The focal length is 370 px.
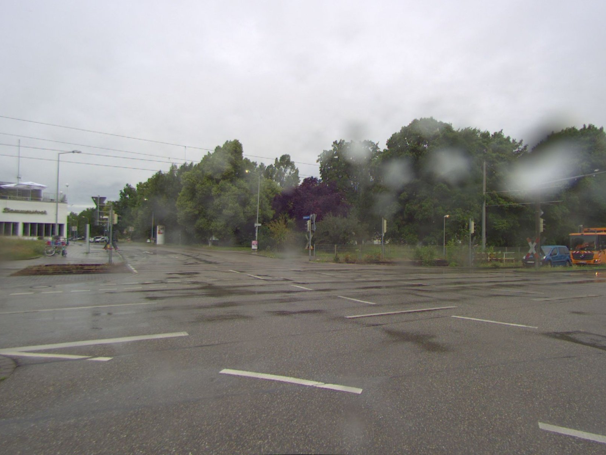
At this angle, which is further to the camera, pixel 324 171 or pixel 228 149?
pixel 324 171

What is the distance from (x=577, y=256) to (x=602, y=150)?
137 feet

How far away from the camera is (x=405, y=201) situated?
154 feet

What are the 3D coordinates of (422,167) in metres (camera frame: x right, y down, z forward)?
(14.56, -7.11, 45.67)

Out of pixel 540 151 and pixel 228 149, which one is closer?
pixel 228 149

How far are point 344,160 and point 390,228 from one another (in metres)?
25.4

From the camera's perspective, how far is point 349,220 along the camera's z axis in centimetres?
3891

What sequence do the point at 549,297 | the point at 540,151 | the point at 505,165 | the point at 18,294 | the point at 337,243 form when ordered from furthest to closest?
the point at 540,151 > the point at 505,165 > the point at 18,294 > the point at 337,243 > the point at 549,297

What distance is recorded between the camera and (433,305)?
8.54 m

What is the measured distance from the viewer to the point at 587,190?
5964 centimetres

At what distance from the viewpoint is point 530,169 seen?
2006 inches

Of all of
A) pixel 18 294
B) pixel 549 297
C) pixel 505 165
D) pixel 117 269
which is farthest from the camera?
pixel 505 165

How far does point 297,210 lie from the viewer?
4781 centimetres

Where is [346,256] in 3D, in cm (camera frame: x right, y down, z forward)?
(357, 233, 3076)

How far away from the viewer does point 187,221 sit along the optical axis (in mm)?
57135

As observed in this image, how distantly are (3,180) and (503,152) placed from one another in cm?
6381

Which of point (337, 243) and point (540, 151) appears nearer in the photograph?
point (337, 243)

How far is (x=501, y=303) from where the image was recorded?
8669mm

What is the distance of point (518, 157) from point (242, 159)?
41.4m

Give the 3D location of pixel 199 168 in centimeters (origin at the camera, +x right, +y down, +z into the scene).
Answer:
(-1515, -824, 5424)

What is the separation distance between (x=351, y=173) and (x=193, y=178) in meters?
29.1

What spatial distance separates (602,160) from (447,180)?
31.3 metres

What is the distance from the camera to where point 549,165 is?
5533 cm
